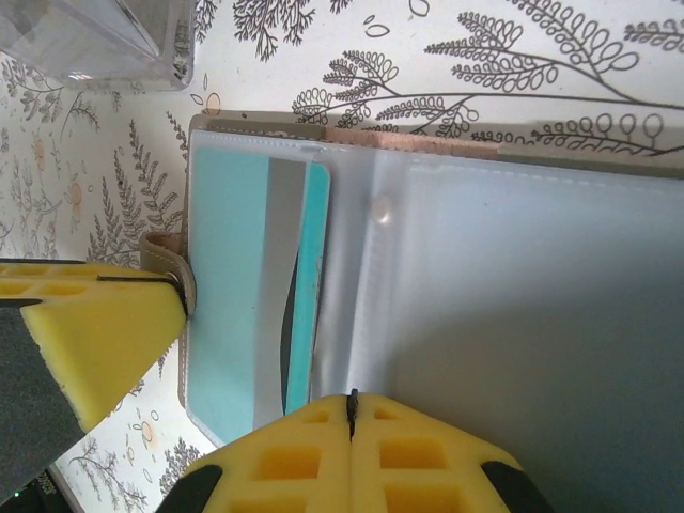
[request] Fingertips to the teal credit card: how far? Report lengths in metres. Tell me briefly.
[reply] 0.054 meters away.
